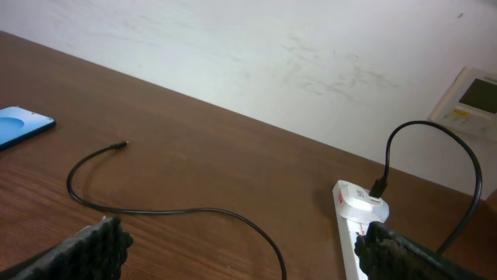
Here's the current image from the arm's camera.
Depth-wise, along the approach, the white adapter @ column 364, row 198 lies in front of the fingers by 217 mm.
Lining my fingers up with the white adapter @ column 364, row 198 takes a sideways move of 164 mm right.
